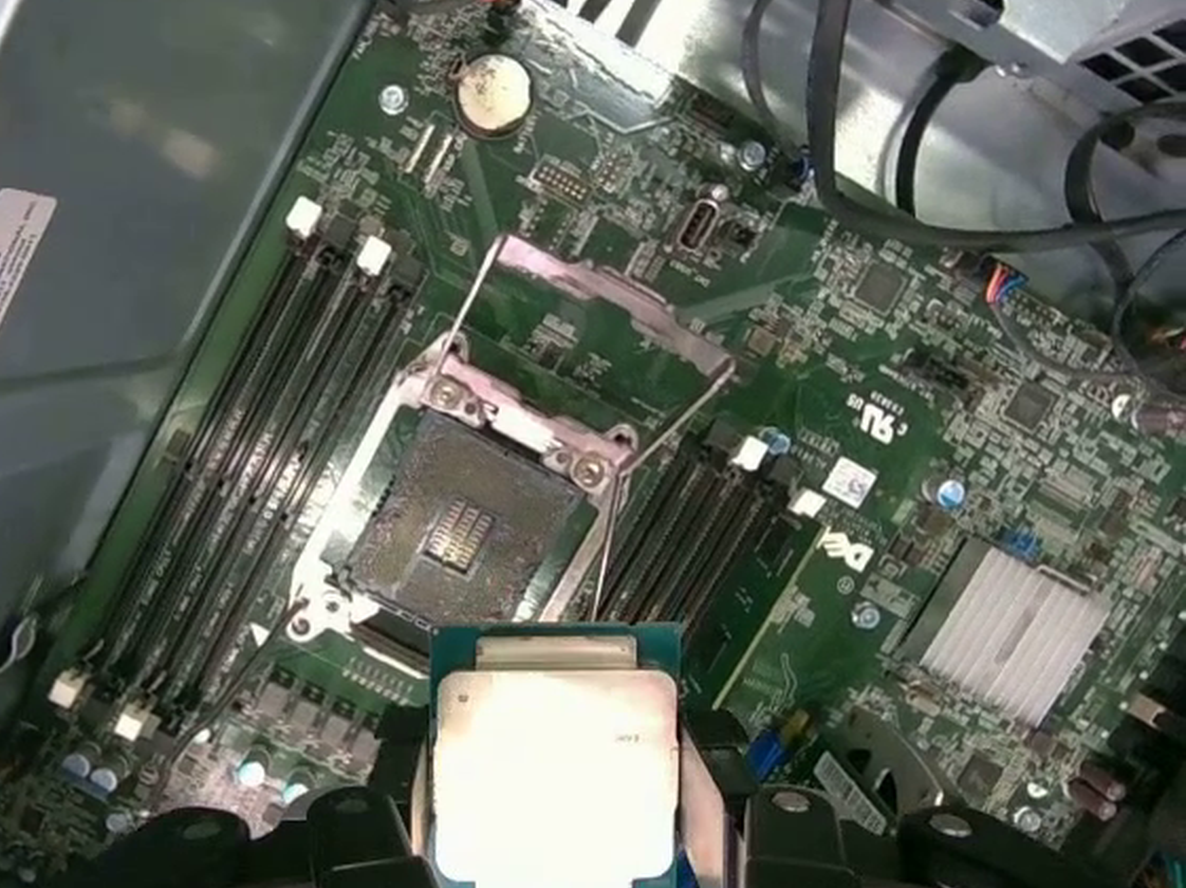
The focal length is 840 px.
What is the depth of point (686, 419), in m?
0.25
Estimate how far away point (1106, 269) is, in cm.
25.4
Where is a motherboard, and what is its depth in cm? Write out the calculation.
Position in the image: (548, 356)
Endpoints: (180, 390), (1076, 825)
Span in the image = √((1076 - 180)² + (825 - 390)²) = 996 px
True span ≈ 31.1 cm
Depth = focal length · true span / span in the image = 840 · 31.1 / 996 = 26.2 cm
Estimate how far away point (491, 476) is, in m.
0.24
